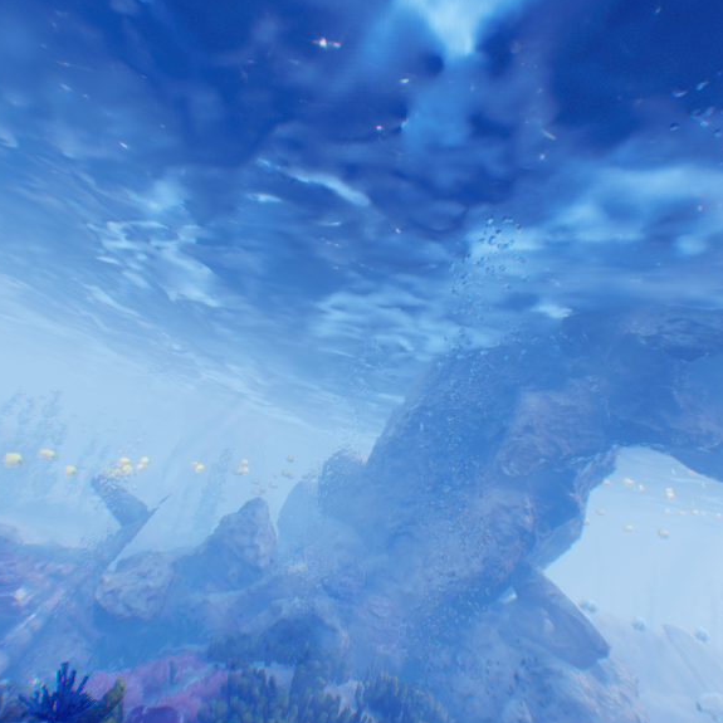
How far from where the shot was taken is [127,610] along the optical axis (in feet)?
38.0

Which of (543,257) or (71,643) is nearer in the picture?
(543,257)

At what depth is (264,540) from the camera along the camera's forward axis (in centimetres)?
1621

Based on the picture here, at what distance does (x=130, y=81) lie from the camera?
820 centimetres

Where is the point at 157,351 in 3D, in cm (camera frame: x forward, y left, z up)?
(3019, 1511, 69)

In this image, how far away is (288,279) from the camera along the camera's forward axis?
1436 cm

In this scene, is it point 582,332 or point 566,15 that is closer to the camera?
point 566,15

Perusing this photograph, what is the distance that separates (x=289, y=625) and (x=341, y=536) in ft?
22.2

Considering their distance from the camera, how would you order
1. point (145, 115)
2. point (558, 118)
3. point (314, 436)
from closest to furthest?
point (558, 118), point (145, 115), point (314, 436)

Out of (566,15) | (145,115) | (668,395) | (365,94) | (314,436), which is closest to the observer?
(566,15)

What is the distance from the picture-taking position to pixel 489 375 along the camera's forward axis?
15296mm

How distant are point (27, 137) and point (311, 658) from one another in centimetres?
1557

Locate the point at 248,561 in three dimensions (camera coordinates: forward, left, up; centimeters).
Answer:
(1562, 444, -788)

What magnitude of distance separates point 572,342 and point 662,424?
335cm

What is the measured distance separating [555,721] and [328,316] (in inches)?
572

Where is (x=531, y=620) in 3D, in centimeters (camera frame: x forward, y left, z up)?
(1286, -559, -854)

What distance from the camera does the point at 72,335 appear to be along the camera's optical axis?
105ft

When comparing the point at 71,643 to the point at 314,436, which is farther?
the point at 314,436

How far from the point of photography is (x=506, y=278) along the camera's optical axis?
36.4 ft

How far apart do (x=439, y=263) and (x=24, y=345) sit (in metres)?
48.9

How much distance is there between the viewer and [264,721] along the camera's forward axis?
6.77 metres

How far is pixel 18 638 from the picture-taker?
34.8ft

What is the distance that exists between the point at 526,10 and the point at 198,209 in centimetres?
927
